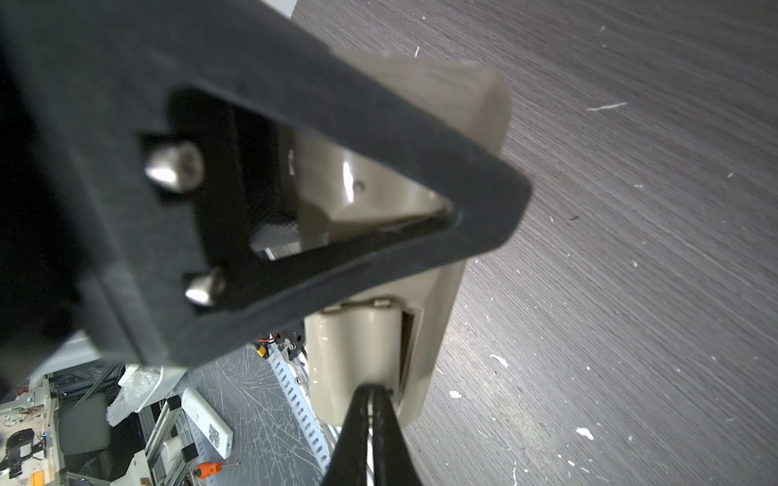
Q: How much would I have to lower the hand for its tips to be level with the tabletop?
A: around 20.0 cm
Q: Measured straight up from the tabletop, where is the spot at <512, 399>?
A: around 0.0 cm
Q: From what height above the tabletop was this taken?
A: around 27.6 cm
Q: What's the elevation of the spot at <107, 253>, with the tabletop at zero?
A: around 26.5 cm
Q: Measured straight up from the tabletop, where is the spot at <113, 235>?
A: around 26.5 cm
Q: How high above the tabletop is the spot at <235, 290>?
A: around 24.6 cm
